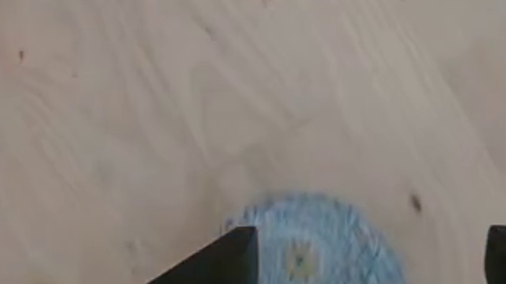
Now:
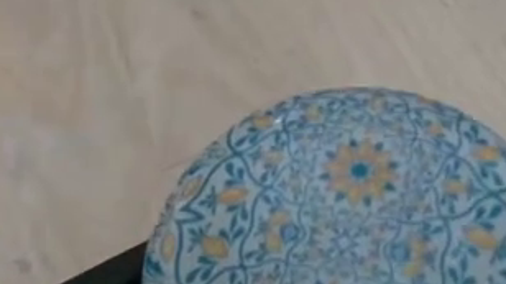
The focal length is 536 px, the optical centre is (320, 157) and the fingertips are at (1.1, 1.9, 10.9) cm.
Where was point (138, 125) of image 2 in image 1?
[186, 137]
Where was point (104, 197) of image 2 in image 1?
[175, 196]
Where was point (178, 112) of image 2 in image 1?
[214, 125]
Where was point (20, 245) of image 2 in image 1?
[123, 232]
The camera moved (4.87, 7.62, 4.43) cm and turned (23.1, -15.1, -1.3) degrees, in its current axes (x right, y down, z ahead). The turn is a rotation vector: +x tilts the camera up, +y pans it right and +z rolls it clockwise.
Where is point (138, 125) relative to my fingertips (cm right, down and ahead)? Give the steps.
Match in image 1: (186, 137)
Lens distortion: small
Corrected for the turn = (186, 137) rotated by (-23.1, 15.1, 1.3) degrees = (326, 359)
Disparity in y = 359 - 125 = 234 px
Pixels from centre = 359 - 157 = 202 px
Depth = (focal length · move down - pixels from centre · move ahead) / disparity = (536 · 7.62 - 202 · 4.43) / 234 = (4084.32 - 894.86) / 234 = 3189.46 / 234 = 13.6 cm
Right of the camera = (x - centre x) · depth / focal length = (138 - 320) · 13.6 / 536 = -4.6 cm
Down from the camera = (y - centre y) · depth / focal length = (125 - 157) · 13.6 / 536 = -0.8 cm
Offset = (right, down, depth) - fingertips = (-4.6, -0.8, 13.6) - (1.1, 1.9, 10.9) = (-5.7, -2.7, 2.7) cm
Between the fingers? no
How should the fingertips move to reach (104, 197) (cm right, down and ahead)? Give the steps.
Match in image 1: (175, 196)
Lens distortion: small
Corrected for the turn = (175, 196) rotated by (-23.1, 15.1, 1.3) degrees = (310, 426)
Disparity in y = 426 - 197 = 229 px
Pixels from centre = 426 - 157 = 269 px
Depth = (focal length · move down - pixels from centre · move ahead) / disparity = (536 · 7.62 - 269 · 4.43) / 229 = (4084.32 - 1191.67) / 229 = 2892.65 / 229 = 12.6 cm
Right of the camera = (x - centre x) · depth / focal length = (104 - 320) · 12.6 / 536 = -5.1 cm
Down from the camera = (y - centre y) · depth / focal length = (197 - 157) · 12.6 / 536 = 0.9 cm
Offset = (right, down, depth) - fingertips = (-5.1, 0.9, 12.6) - (1.1, 1.9, 10.9) = (-6.2, -1.0, 1.7) cm
Between the fingers? no
